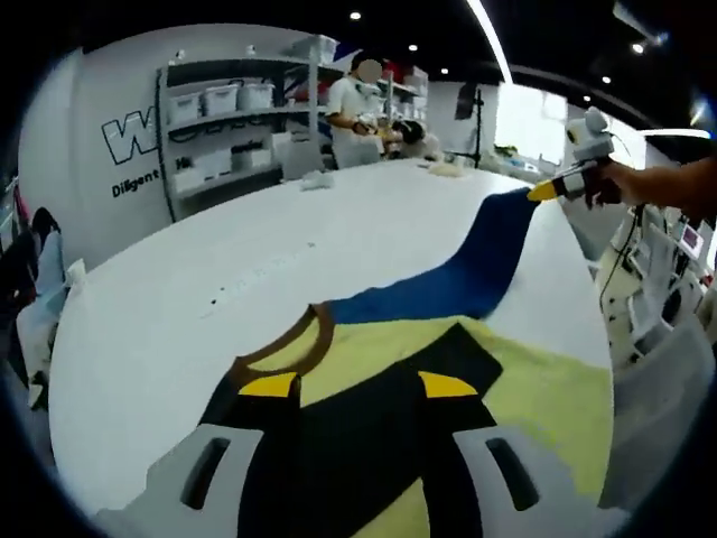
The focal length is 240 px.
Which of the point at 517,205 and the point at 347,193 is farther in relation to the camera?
the point at 347,193

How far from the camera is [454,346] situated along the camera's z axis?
253mm

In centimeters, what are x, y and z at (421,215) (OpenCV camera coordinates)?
(16.0, -14.3, 62.6)

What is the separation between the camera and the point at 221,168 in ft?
5.844

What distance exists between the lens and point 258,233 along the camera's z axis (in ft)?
1.751

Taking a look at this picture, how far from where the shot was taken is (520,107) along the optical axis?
343.7cm

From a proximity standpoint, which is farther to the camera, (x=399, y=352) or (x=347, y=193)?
(x=347, y=193)

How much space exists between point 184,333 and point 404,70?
5.427 metres

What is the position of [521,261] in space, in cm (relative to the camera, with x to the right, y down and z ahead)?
(33.6, -1.4, 42.6)

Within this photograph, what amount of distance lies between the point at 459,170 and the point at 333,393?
149.1 cm

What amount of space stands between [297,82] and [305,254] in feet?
10.198

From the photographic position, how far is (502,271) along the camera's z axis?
1.097 feet

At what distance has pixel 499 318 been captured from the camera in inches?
11.59

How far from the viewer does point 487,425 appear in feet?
0.198

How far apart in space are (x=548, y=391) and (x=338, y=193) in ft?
2.663

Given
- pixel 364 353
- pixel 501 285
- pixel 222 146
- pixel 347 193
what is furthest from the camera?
pixel 222 146

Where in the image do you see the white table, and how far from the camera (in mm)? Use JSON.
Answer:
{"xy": [168, 303], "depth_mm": 311}

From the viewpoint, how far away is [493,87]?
3578 millimetres
